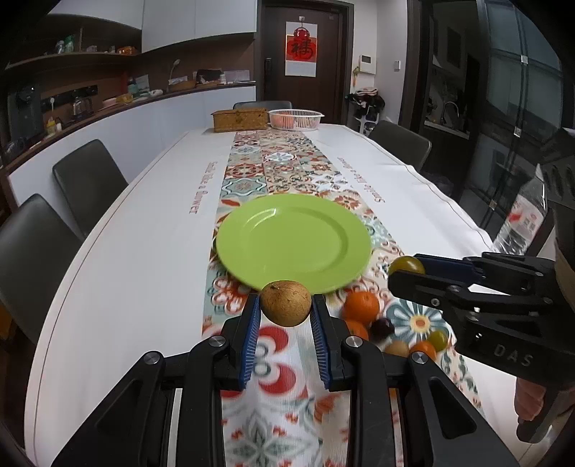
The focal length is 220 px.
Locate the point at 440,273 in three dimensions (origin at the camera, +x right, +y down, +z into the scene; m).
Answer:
(0.107, 0.020, 0.125)

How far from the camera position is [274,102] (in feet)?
3.677

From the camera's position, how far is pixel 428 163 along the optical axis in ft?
6.091

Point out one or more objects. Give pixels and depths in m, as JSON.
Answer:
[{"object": "brown fruit", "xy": [286, 303], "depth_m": 0.108}, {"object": "tabletop", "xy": [144, 252], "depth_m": 0.302}, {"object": "green plate", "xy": [293, 246], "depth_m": 0.310}]

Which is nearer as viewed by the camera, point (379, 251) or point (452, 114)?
point (379, 251)

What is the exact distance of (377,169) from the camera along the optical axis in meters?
0.574

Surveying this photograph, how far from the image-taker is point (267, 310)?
0.111 metres

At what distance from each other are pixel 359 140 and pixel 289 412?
960 mm

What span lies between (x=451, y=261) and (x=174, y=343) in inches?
10.31

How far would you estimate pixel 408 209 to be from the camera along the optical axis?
41.3 cm

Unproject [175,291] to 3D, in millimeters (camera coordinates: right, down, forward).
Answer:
(-138, 59, 250)

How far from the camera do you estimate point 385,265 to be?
11.44 inches

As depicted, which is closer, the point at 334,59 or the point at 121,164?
the point at 121,164

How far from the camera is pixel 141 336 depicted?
0.197 meters

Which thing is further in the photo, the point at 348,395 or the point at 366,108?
the point at 366,108

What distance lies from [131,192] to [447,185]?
8.446ft

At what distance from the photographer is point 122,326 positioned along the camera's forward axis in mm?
202

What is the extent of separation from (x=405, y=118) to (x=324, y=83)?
977 mm
